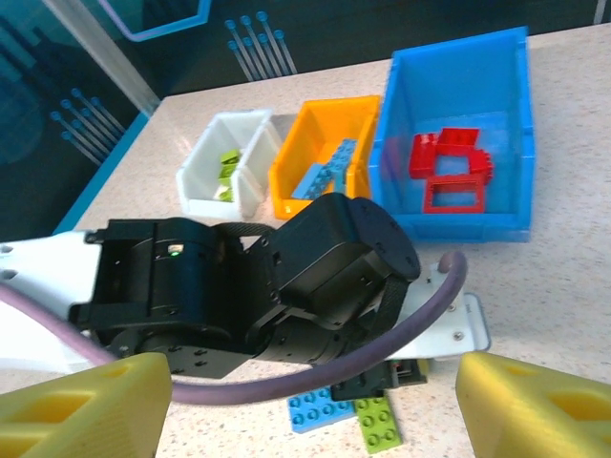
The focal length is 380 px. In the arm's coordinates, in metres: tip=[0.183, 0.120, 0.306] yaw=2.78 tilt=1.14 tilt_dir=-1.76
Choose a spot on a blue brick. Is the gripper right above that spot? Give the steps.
Blue brick: pixel (320, 412)
Where the gripper would land: below the image
Gap right in the image ≈ -0.096 m
Gap up in the image ≈ 0.051 m
Image right, in the arm's axes = (cos(yaw), sin(yaw)) = (cos(2.78), sin(2.78)) = (-0.935, 0.354)
Image up, in the arm's axes = (-sin(yaw), cos(yaw)) = (-0.354, -0.935)
Move = gap right × image right + gap up × image up = -0.096 × (-0.935, 0.354) + 0.051 × (-0.354, -0.935) = (0.072, -0.082) m
New position = tip + move = (0.183, 0.120) + (0.072, -0.082) = (0.255, 0.038) m
Distance to move = √(0.072² + (-0.082)²) = 0.109 m
Lined up (within 0.02 m)? 0.109 ≥ 0.02, so no
